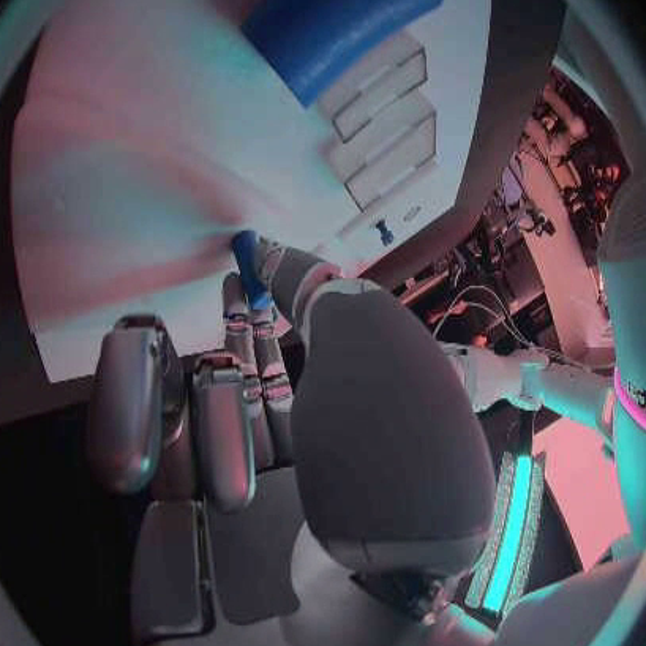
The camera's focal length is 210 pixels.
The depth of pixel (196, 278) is 5.4 in.
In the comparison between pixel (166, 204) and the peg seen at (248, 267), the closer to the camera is pixel (166, 204).
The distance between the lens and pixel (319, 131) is 3.9 in.
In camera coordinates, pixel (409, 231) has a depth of 11.3 in.
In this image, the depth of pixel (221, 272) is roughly 5.9 in.
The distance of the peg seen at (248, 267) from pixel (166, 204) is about 2.1 in.
